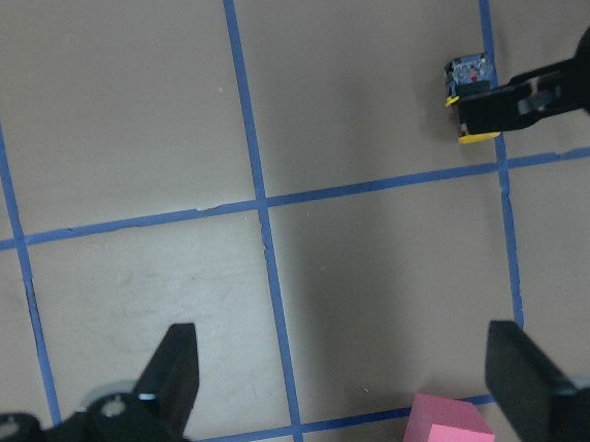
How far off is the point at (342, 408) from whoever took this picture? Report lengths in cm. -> Roughly 49.6 centimetres
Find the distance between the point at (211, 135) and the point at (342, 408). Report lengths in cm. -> Roughly 30.6 centimetres
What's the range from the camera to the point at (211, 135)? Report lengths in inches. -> Roughly 18.3 inches
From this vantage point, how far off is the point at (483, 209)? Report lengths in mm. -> Roughly 473 millimetres
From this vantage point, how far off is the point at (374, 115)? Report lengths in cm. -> Roughly 46.3 centimetres
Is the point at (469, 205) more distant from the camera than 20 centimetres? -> Yep
